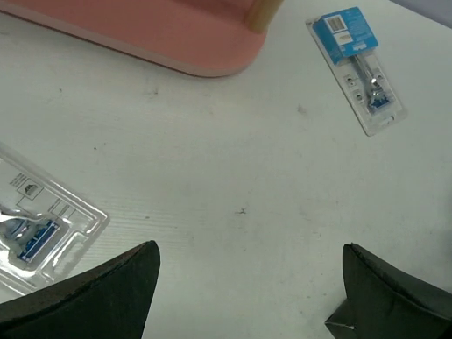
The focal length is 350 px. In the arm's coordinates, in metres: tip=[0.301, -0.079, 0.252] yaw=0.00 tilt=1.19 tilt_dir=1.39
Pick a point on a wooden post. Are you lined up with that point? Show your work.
Wooden post: pixel (264, 17)
Going straight down, the gripper lands at: (165, 278)
Error right in the image ≈ 0.077 m
Error up in the image ≈ 0.306 m
Image right, in the arm's axes = (cos(yaw), sin(yaw)) = (cos(0.00), sin(0.00)) = (1.000, 0.000)
Image up, in the arm's axes = (-sin(yaw), cos(yaw)) = (0.000, 1.000)
Move = error right * image right + error up * image up = 0.077 * (1.000, 0.000) + 0.306 * (0.000, 1.000) = (0.077, 0.306) m
New position = tip + move = (0.301, -0.079) + (0.077, 0.306) = (0.378, 0.227) m
Distance to move = sqrt(0.077^2 + 0.306^2) = 0.316 m
Lined up (within 0.02 m)? 0.316 >= 0.02, so no
